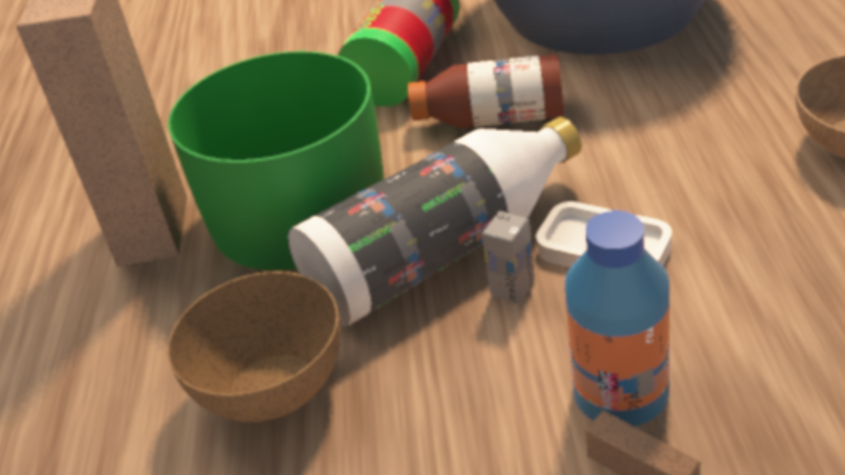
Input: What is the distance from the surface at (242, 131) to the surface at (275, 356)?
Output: roughly 20.6 centimetres
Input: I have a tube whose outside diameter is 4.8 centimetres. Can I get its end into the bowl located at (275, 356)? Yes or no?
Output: yes
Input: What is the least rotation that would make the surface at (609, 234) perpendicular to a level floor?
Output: roughly 90 degrees
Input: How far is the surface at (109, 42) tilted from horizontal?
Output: roughly 90 degrees
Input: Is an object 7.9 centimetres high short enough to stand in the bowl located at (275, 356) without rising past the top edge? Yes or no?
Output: no
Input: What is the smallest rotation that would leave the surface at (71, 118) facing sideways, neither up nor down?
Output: roughly 0 degrees
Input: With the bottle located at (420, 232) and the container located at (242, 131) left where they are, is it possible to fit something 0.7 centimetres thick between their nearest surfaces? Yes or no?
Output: yes
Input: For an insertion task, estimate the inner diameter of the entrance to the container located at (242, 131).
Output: roughly 13.3 centimetres
